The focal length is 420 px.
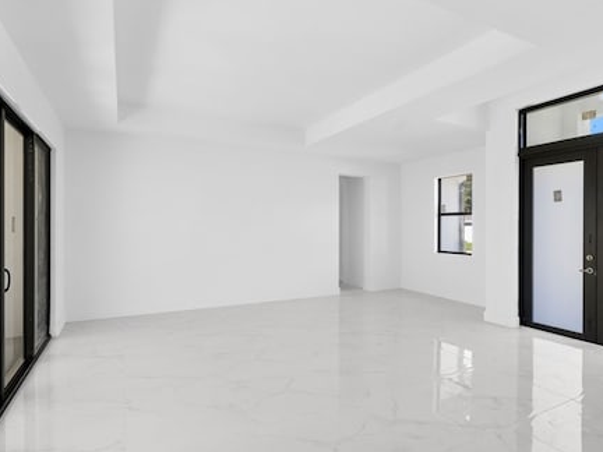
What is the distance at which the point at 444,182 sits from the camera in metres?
7.59

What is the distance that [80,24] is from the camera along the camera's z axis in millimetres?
2724

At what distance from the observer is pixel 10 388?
320cm

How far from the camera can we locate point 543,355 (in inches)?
158

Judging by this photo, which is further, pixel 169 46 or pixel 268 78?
pixel 268 78

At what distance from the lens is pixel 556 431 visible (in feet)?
8.24

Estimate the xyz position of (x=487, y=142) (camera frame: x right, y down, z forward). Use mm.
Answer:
(2490, -1106, 5467)

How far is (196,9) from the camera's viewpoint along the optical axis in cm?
298

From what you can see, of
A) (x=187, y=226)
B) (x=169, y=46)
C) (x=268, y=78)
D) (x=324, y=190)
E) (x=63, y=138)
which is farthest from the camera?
(x=324, y=190)

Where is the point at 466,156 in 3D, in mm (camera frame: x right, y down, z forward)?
(2764, -1150, 6848)

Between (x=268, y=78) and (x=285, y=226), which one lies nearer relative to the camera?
(x=268, y=78)

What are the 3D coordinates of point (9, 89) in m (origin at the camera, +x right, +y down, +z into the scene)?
(-1.91, -0.89, 2.82)

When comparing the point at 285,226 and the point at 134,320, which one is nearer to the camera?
the point at 134,320

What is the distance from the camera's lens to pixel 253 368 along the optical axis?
373 centimetres

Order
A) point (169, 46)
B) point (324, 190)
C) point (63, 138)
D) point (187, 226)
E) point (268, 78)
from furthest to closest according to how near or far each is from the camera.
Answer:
point (324, 190), point (187, 226), point (63, 138), point (268, 78), point (169, 46)

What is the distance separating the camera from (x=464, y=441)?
2.41 m

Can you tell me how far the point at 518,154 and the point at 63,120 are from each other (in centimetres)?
556

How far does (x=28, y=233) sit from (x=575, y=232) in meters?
5.57

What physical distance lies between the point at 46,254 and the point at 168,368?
214cm

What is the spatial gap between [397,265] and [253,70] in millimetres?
5440

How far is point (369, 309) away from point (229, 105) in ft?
11.8

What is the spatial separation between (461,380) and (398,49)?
2852mm

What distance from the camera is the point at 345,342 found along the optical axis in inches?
180
